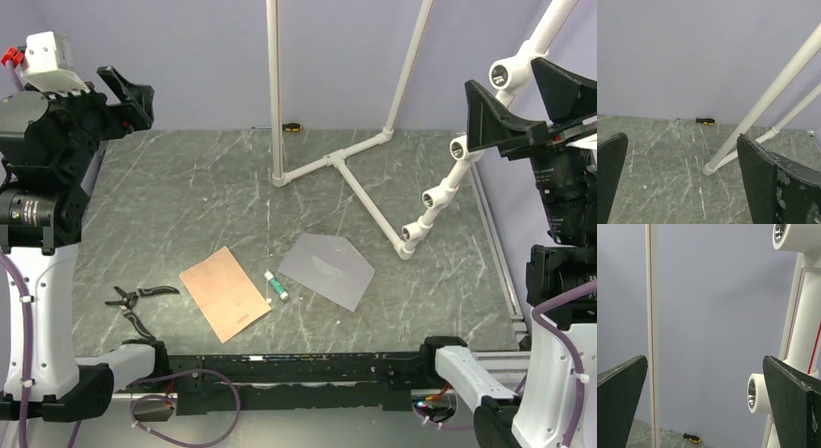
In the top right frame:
Prompt: From the fingertips, how far forward (along the gripper axis) is the vertical pole at (781, 84)?
a. 19.8 cm
b. 36.3 cm
Response: a.

Prompt: If I wanted my jaws lined up with the vertical pole at (781, 84), how far would I slide sideways?
a. right by 17.5 cm
b. left by 17.5 cm
Response: a.

